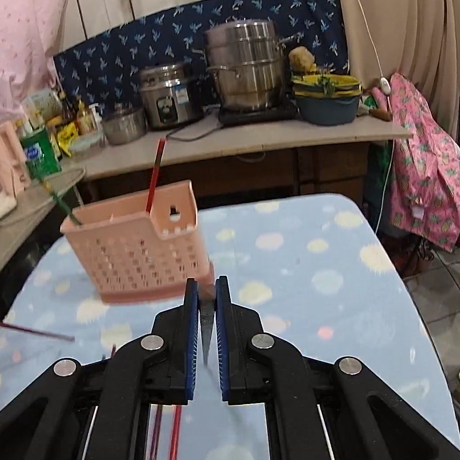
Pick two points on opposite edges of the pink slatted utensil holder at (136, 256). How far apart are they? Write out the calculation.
Real size ~ 16.1 cm
Opposite edges: (123, 195), (149, 300)
Size in the image = sqrt((149 - 123)**2 + (300 - 195)**2) = 108 px
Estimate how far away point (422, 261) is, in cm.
107.8
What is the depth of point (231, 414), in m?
0.24
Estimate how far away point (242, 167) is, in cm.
91.2
